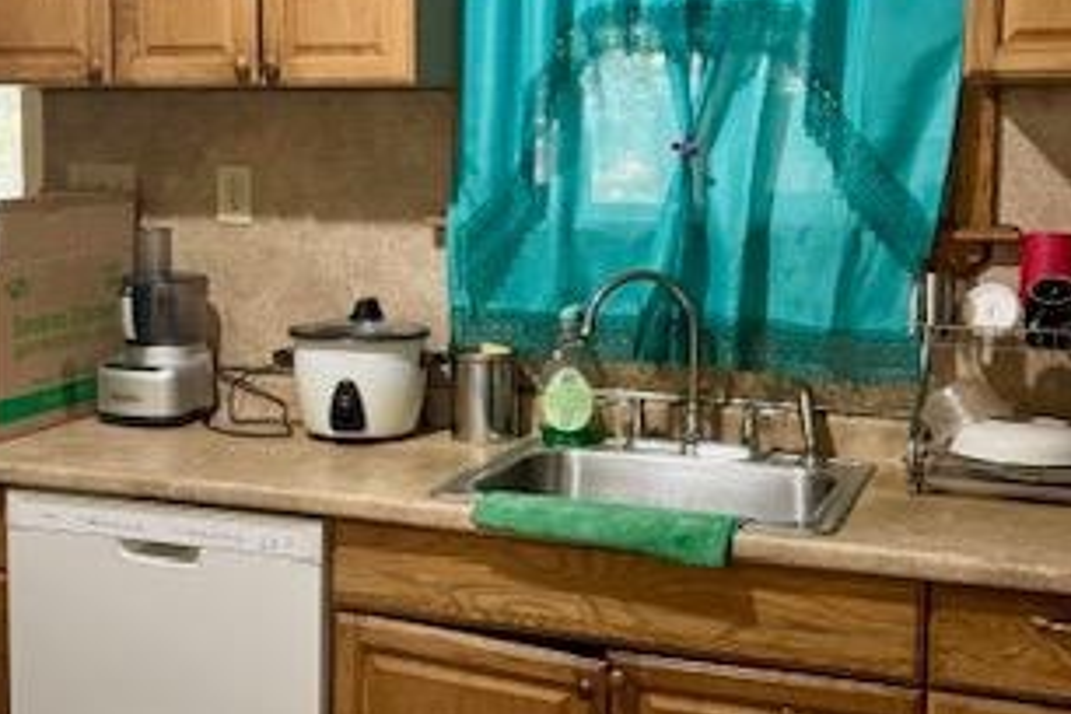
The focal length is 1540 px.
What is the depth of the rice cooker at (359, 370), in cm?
268.2
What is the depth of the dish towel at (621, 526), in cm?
214.7
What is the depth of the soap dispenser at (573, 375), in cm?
264.6
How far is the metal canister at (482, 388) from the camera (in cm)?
272.1
